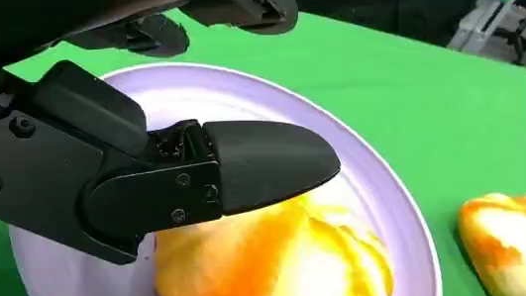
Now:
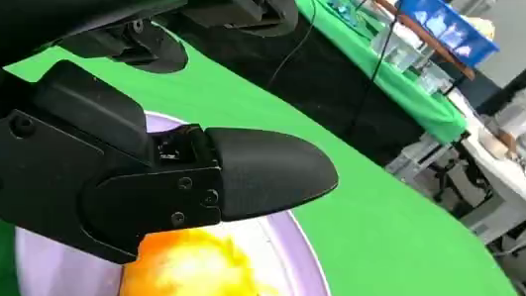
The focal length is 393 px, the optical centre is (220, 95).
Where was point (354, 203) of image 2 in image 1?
[415, 91]
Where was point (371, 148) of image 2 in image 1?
[426, 31]
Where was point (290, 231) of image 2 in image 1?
[345, 140]
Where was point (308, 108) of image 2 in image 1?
[342, 16]
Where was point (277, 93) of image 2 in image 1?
[305, 12]
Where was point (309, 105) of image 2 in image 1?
[342, 12]
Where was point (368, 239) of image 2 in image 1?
[443, 122]
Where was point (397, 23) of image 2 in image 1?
out of view
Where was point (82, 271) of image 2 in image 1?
hidden
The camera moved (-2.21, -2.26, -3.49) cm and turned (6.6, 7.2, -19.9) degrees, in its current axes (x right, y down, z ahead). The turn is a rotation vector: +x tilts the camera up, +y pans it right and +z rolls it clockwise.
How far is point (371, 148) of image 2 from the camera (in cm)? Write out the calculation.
Same point in image 1: (426, 31)
Lens distortion: small
Corrected for the turn = (426, 31) rotated by (-6.6, -7.2, 19.9) degrees = (368, 139)
Shift in y = 139 - 148 = -9 px, too small to triangulate
Depth ≈ 91.5 cm
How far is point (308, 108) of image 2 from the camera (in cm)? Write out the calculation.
Same point in image 1: (342, 16)
Lens distortion: small
Corrected for the turn = (342, 16) rotated by (-6.6, -7.2, 19.9) degrees = (300, 99)
Shift in y = 99 - 108 = -9 px, too small to triangulate
Depth ≈ 88.8 cm
